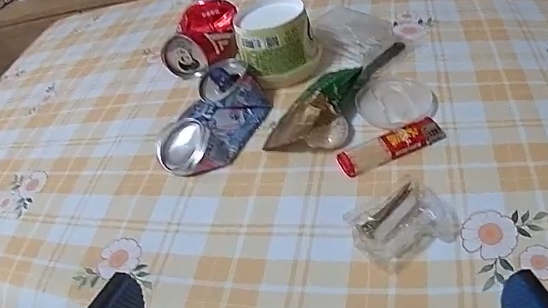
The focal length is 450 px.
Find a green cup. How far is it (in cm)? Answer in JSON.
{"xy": [276, 40], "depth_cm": 40.1}
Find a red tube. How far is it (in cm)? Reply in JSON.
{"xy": [391, 144], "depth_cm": 34.1}
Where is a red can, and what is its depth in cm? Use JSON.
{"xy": [203, 32], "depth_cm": 44.6}
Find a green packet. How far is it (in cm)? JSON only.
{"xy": [315, 109], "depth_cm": 35.5}
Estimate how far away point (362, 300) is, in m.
0.261
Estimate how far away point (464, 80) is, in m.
0.401
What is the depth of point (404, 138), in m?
0.343
